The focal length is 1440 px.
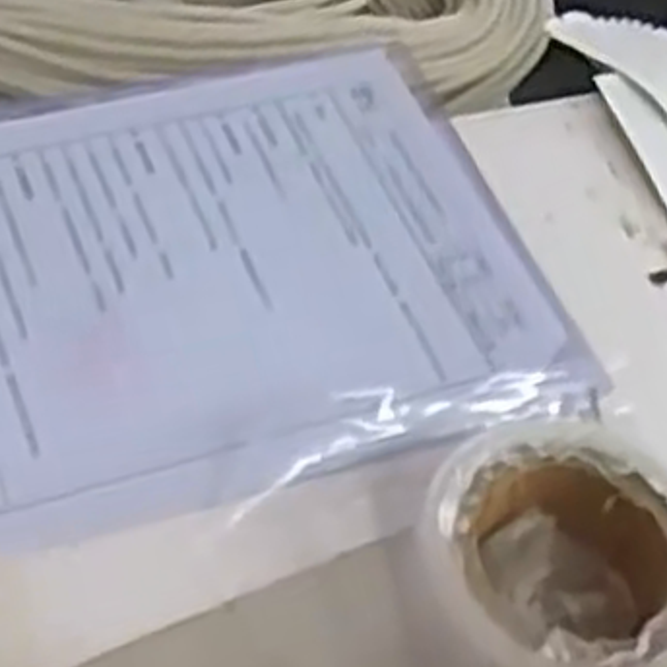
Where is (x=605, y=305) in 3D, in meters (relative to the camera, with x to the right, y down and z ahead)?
(0.113, -0.012, 0.605)

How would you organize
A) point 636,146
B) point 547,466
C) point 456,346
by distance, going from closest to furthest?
point 547,466 → point 456,346 → point 636,146

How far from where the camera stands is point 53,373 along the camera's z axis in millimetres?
551

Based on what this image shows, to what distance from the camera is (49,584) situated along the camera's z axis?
19.59 inches

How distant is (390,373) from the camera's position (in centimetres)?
56.3

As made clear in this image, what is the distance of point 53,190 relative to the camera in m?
0.596

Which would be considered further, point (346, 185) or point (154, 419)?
point (346, 185)

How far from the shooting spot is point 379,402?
553 millimetres

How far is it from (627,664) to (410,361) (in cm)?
15.4

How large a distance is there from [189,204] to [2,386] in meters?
0.115

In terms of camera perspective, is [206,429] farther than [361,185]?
No

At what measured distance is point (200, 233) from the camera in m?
0.598

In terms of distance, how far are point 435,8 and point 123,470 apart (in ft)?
2.061

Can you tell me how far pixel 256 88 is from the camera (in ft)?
2.167

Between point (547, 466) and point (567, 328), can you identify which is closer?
point (547, 466)

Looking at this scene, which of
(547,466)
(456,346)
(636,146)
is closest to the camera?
(547,466)

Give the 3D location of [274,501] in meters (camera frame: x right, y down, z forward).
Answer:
(-0.022, 0.061, 0.531)

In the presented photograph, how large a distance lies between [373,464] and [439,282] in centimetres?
9.6

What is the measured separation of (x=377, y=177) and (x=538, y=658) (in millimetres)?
249

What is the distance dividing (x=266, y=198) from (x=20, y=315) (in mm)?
123

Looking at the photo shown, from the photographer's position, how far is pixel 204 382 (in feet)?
1.816

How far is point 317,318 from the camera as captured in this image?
58.3cm

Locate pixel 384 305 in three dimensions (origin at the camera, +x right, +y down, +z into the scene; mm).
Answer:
(21, -12, 594)
